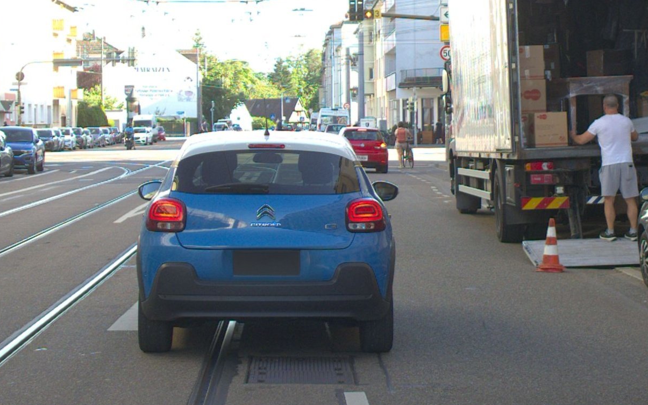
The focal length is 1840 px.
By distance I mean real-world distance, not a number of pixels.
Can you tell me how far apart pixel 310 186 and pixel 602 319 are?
13.4 feet

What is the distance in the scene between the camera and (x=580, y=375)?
1128 centimetres

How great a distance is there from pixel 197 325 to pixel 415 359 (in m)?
1.45

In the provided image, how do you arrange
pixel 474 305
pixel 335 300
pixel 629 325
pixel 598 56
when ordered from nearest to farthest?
pixel 335 300 < pixel 629 325 < pixel 474 305 < pixel 598 56

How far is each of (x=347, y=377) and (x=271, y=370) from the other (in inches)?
20.9

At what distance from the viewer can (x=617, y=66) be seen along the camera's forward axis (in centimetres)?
2426

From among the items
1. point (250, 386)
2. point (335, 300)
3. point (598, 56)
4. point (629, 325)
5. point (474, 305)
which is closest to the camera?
point (250, 386)

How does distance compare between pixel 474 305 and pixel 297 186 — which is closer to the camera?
pixel 297 186

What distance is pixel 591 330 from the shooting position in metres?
13.9

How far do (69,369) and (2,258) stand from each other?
935 cm

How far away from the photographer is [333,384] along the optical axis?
11048 mm

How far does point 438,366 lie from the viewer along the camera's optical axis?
1180cm

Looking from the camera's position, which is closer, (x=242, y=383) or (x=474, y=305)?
(x=242, y=383)

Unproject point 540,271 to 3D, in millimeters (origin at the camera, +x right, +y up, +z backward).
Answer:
(2309, -727, -19649)

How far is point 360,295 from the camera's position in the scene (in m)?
11.4

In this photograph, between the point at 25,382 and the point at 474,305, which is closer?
the point at 25,382

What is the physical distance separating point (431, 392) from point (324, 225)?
152cm

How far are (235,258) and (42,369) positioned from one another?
56.6 inches

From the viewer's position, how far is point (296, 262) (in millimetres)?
11456

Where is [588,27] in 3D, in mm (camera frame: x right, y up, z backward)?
(4154, 2729, -28961)

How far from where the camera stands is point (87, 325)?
14.0 meters

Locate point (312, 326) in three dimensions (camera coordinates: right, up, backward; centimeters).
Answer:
(-7, -79, -1185)

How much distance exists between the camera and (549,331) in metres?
13.8
